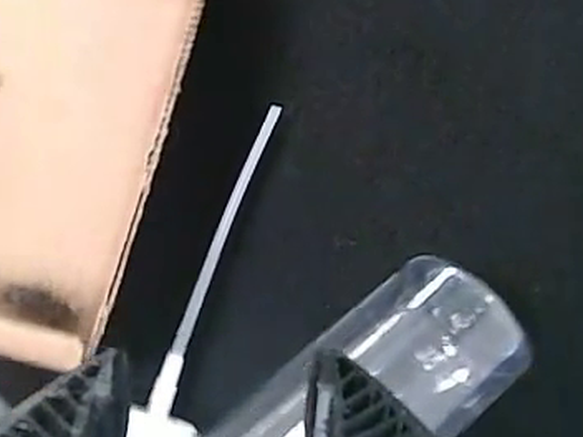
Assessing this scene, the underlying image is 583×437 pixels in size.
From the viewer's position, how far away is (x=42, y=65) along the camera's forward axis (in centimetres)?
21.6

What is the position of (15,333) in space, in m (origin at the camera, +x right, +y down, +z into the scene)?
(-0.057, 0.024, 0.148)

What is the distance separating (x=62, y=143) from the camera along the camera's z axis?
0.213 m

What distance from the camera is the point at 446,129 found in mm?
241

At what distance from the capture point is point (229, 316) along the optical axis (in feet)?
0.705

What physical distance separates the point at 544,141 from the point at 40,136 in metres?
0.152

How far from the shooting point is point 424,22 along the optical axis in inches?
9.68

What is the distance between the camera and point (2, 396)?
19.6cm

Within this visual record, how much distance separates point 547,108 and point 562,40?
2.3 centimetres

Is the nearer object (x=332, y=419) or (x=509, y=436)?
(x=332, y=419)

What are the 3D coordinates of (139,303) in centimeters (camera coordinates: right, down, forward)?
(-4.3, 2.4, 21.0)

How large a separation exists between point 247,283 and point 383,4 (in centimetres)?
9.7

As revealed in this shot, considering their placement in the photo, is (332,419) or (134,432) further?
(134,432)

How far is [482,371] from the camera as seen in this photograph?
0.189m

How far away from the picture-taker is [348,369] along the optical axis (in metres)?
0.124

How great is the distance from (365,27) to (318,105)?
29 millimetres

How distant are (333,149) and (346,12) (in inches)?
1.72

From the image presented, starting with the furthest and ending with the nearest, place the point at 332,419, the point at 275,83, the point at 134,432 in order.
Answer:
the point at 275,83, the point at 134,432, the point at 332,419

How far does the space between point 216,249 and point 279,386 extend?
0.154 feet

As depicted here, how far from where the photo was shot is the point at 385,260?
0.229 m

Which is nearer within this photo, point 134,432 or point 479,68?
point 134,432

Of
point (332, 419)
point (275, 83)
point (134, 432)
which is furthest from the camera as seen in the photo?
point (275, 83)

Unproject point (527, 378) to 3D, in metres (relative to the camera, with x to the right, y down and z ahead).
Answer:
(0.069, 0.048, 0.232)
